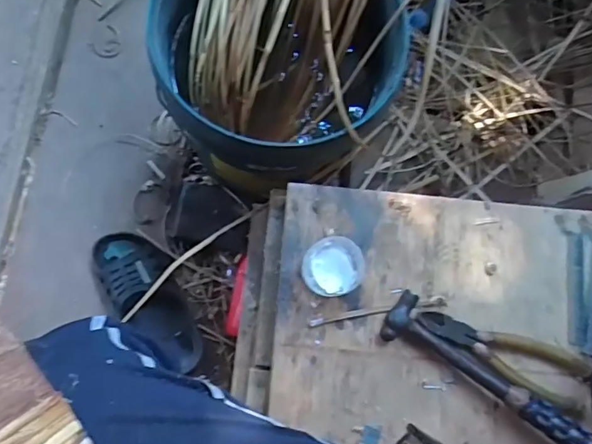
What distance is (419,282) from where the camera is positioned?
1.673 feet

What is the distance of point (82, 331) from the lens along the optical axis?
40.5cm

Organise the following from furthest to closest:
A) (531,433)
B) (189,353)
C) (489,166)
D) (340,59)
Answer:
(489,166), (189,353), (340,59), (531,433)

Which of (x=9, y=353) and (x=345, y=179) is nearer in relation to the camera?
(x=9, y=353)

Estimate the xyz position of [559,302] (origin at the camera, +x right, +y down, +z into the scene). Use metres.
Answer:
(0.263, 0.081, 0.513)

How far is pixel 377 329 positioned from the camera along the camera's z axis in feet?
1.630

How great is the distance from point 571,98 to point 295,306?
0.723 meters

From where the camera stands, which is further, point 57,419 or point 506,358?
point 506,358

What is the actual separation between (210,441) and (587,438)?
1.097 feet

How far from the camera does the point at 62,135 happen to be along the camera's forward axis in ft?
2.701

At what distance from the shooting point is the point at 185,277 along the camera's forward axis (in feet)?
2.622

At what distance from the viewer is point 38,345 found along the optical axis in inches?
13.78

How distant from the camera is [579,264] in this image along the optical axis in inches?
20.52

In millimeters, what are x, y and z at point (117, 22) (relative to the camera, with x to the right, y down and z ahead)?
(-327, -366, 875)

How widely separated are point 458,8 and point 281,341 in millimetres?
836

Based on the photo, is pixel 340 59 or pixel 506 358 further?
pixel 340 59

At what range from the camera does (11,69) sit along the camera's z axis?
83.7 cm

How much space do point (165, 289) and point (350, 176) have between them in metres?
0.349

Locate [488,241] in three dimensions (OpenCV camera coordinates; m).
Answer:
(0.198, 0.019, 0.522)

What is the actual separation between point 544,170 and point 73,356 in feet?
2.711

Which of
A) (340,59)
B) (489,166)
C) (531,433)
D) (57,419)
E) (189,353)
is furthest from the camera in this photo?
(489,166)

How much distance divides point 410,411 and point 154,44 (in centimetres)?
47.6

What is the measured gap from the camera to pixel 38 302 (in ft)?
2.587
